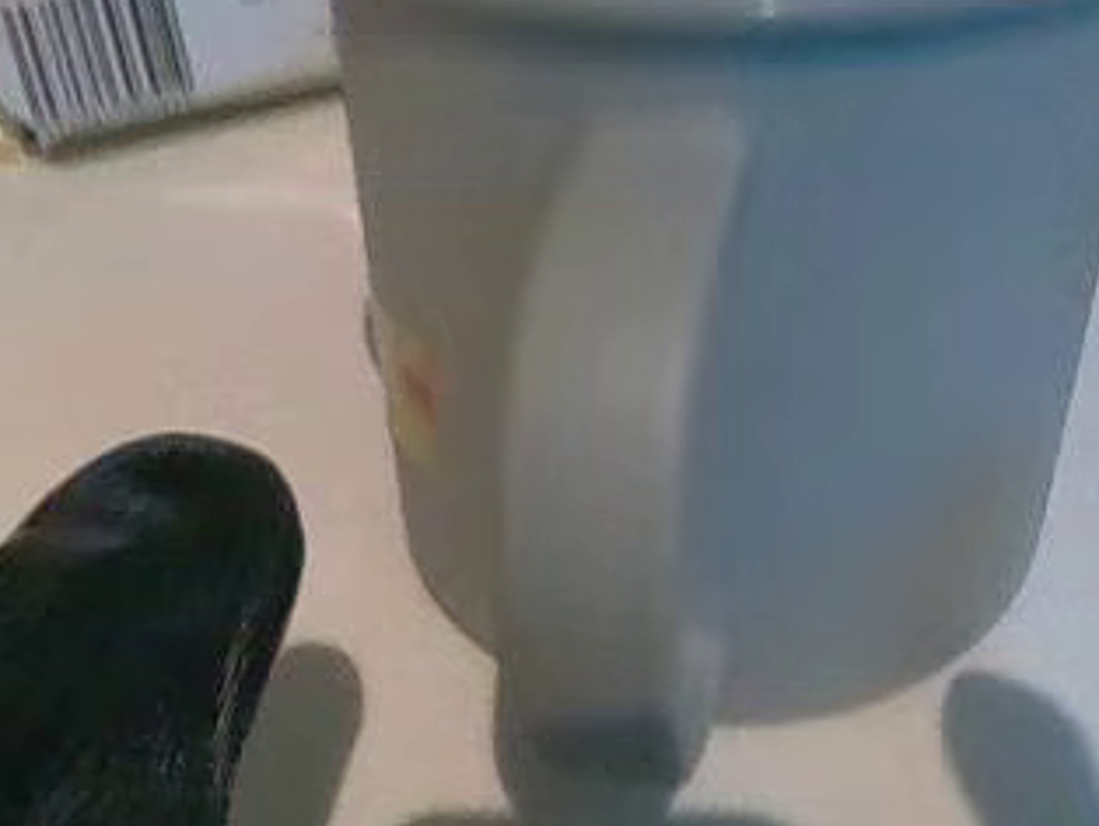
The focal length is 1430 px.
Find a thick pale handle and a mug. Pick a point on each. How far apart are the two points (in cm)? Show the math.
Thick pale handle: pixel (610, 652), depth ≈ 9.0 cm
Mug: pixel (740, 57), depth ≈ 9.9 cm
Difference across the image ≈ 4.1 cm
Depth difference = 9.9 - 9.0 = 0.9 cm
Total distance = sqrt(difference across the image^2 + depth difference^2) = sqrt(4.1^2 + 0.9^2) = 4.2 cm
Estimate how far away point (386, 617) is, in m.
0.15
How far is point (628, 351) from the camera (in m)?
0.09
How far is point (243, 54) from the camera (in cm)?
24.8
